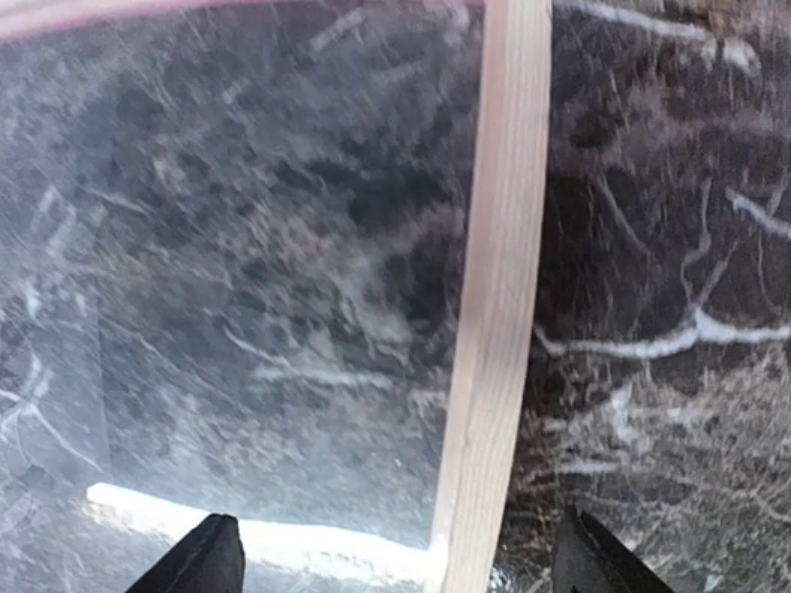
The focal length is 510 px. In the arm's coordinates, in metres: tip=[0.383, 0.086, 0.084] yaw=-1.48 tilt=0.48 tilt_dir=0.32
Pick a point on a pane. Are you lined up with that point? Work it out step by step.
Pane: pixel (197, 210)
Going straight down, the gripper lands at: (422, 443)
Gap right in the picture ≈ -0.081 m
Gap up in the picture ≈ 0.080 m
Picture right, in the arm's axes = (cos(yaw), sin(yaw)) = (cos(-1.48), sin(-1.48)) = (0.091, -0.996)
Picture up, in the arm's axes = (-sin(yaw), cos(yaw)) = (0.996, 0.091)
Move = gap right × picture right + gap up × picture up = -0.081 × (0.091, -0.996) + 0.080 × (0.996, 0.091) = (0.072, 0.088) m
Target = tip + move = (0.383, 0.086) + (0.072, 0.088) = (0.455, 0.174) m
Distance to move = √(0.072² + 0.088²) = 0.114 m
Lined up (within 0.02 m)? 0.114 ≥ 0.02, so no
